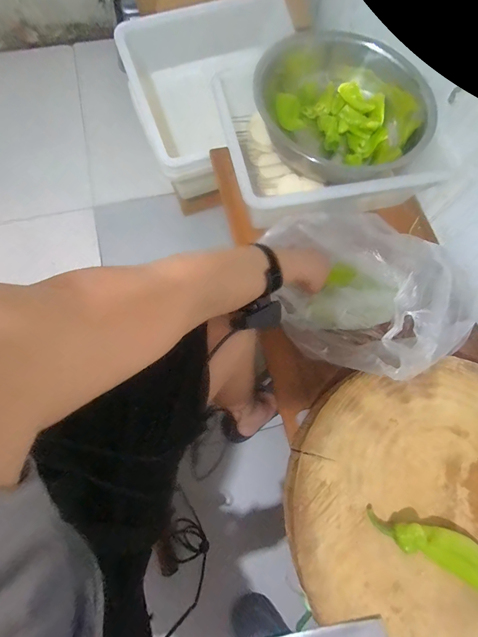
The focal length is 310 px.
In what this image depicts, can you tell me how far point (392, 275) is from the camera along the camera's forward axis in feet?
1.583

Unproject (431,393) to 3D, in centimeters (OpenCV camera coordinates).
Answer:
(30.7, 11.9, 48.9)

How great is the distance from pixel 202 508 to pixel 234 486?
0.092 metres

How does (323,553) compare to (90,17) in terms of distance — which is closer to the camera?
(323,553)

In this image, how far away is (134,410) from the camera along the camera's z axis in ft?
1.279

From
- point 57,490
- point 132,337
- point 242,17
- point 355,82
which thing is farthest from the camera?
point 242,17

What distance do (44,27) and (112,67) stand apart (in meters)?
0.324

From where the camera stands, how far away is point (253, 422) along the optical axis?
717 millimetres

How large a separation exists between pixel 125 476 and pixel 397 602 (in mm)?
393

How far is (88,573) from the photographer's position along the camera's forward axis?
0.995 feet

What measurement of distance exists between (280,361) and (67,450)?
354 mm

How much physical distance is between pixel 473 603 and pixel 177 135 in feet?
3.668

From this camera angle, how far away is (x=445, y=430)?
474 millimetres

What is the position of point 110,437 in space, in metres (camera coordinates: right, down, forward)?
(-0.157, 0.145, 0.375)

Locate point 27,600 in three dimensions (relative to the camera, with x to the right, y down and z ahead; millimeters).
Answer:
(-121, 161, 175)

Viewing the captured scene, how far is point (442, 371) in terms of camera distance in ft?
1.624

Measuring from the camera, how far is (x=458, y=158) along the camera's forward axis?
55.4 centimetres

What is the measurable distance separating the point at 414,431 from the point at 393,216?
45.0 centimetres

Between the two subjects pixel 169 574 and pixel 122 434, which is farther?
pixel 169 574

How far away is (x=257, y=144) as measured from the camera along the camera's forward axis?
64.6cm

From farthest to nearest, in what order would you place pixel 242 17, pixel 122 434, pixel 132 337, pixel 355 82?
pixel 242 17, pixel 355 82, pixel 122 434, pixel 132 337

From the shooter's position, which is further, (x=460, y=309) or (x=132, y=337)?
(x=460, y=309)

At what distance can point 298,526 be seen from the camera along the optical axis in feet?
1.387
